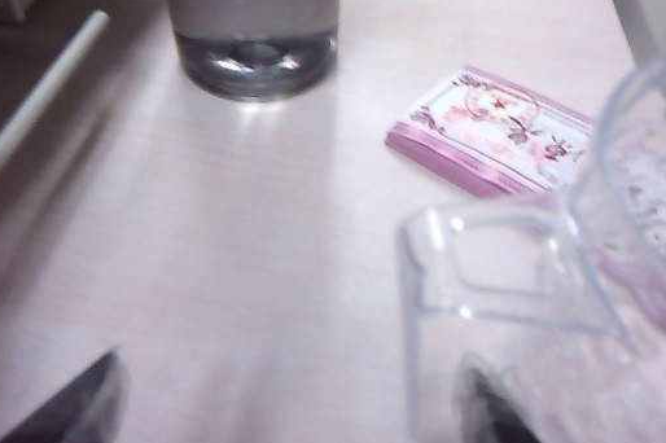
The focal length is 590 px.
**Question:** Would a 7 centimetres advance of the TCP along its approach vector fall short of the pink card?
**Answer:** yes

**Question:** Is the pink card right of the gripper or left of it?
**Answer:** right

